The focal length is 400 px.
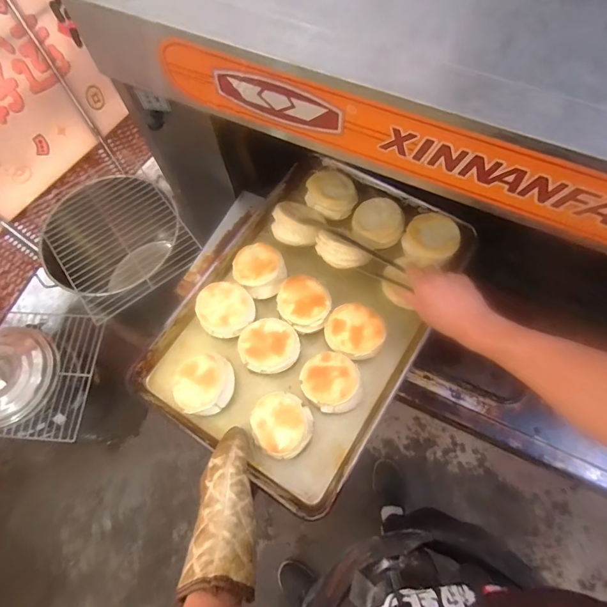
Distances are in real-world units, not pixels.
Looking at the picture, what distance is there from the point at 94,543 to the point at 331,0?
177.6cm

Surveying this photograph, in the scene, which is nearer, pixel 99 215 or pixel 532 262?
pixel 532 262

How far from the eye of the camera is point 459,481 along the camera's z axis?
1500 millimetres

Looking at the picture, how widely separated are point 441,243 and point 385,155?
0.928 ft

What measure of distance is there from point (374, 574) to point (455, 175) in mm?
493

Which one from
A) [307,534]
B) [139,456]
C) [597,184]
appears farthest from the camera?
[139,456]

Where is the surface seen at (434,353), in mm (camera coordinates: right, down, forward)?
(238, 90, 730)

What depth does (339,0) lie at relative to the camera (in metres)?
0.478

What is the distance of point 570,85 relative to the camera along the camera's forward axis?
1.376ft

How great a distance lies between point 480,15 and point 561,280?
560mm

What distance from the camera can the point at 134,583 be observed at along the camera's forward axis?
1.379m

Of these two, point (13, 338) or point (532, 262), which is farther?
point (13, 338)

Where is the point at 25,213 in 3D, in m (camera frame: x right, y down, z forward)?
(-1.140, -0.370, 1.648)

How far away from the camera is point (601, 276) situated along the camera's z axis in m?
0.763

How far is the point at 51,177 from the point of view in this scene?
1650mm

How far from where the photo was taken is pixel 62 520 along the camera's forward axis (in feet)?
5.210

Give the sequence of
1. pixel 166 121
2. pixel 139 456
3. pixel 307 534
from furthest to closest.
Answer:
pixel 139 456 > pixel 307 534 > pixel 166 121

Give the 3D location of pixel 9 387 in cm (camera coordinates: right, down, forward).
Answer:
(-95.1, 27.2, 130.0)

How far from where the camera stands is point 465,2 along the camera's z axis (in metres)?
0.476

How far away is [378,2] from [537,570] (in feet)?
5.478

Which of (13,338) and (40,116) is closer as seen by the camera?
(13,338)

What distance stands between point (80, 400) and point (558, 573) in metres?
1.698

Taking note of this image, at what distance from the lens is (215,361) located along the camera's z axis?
2.230ft
